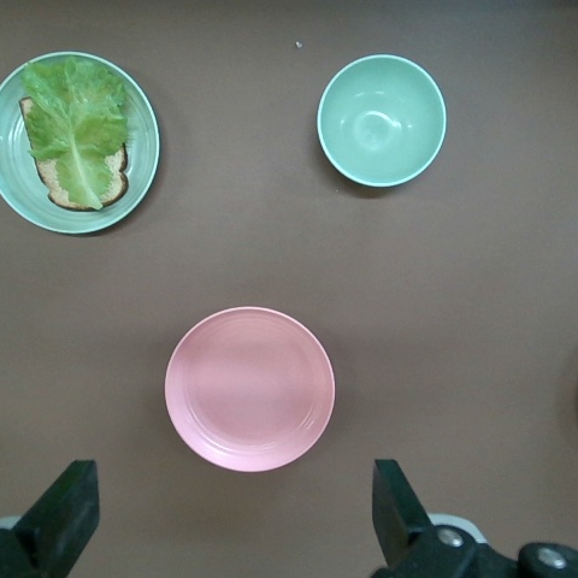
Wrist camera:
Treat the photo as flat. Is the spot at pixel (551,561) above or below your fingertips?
In the photo, the spot at pixel (551,561) is below the fingertips.
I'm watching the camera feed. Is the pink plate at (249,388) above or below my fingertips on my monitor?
The pink plate at (249,388) appears above the fingertips in the photo.
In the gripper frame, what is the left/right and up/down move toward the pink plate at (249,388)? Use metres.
You'd move 0.010 metres to the left and 0.085 metres down.
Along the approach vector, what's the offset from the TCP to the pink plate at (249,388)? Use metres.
0.390 metres ahead.
